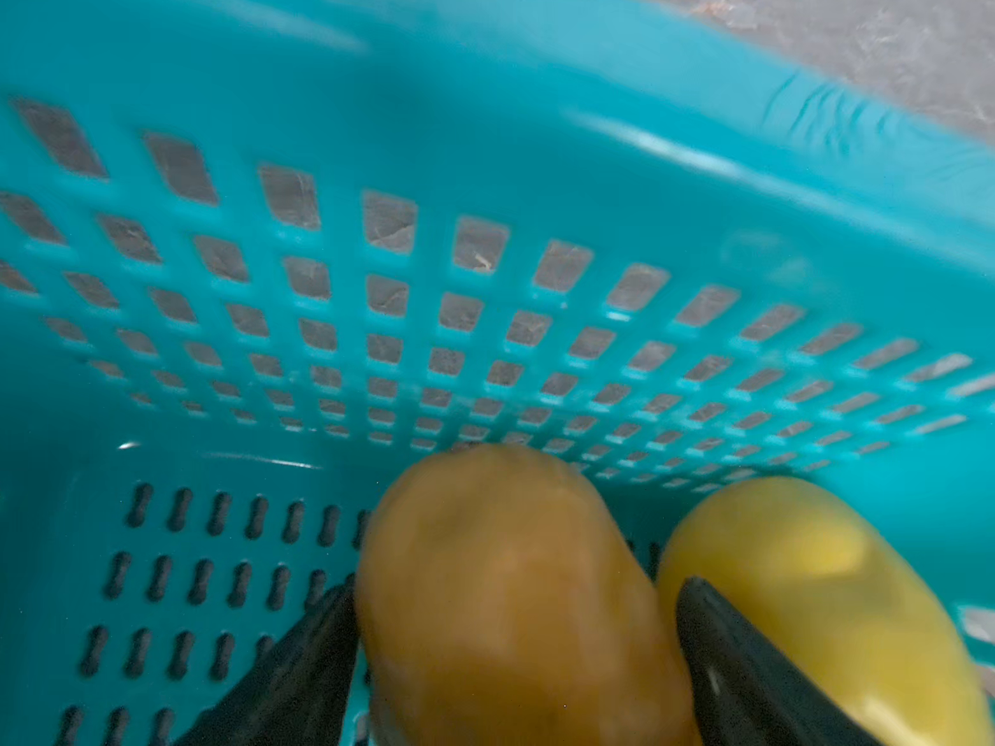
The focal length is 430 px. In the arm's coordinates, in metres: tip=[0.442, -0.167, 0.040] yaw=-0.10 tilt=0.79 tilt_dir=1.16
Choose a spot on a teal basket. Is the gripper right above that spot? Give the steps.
Teal basket: at (311, 232)
Where the gripper would land: (513, 609)
Gap right in the picture ≈ -0.041 m
Gap up in the picture ≈ 0.051 m
Picture right, in the arm's axes = (cos(yaw), sin(yaw)) = (cos(-0.10), sin(-0.10)) = (0.995, -0.100)
Picture up, in the arm's axes = (-sin(yaw), cos(yaw)) = (0.100, 0.995)
Move = gap right × picture right + gap up × picture up = -0.041 × (0.995, -0.100) + 0.051 × (0.100, 0.995) = (-0.036, 0.055) m
Goal = tip + move = (0.442, -0.167) + (-0.036, 0.055) = (0.406, -0.112) m
Distance to move = √((-0.036)² + 0.055²) = 0.066 m
Lined up (within 0.02 m)? 0.066 ≥ 0.02, so no
